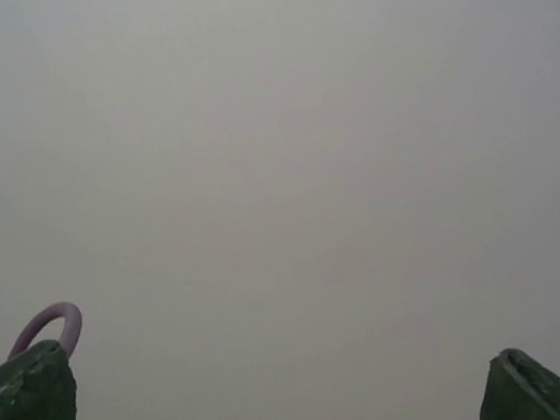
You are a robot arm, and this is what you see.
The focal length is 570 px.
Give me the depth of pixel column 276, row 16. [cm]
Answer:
around 57.8 centimeters
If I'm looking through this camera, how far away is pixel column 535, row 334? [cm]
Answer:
around 62.0 centimeters
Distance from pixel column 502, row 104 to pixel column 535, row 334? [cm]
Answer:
around 24.9 centimeters
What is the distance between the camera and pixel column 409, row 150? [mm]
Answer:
around 595 millimeters
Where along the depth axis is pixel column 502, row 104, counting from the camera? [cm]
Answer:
around 58.6 centimeters
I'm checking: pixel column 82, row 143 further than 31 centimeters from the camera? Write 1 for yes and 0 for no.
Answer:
1
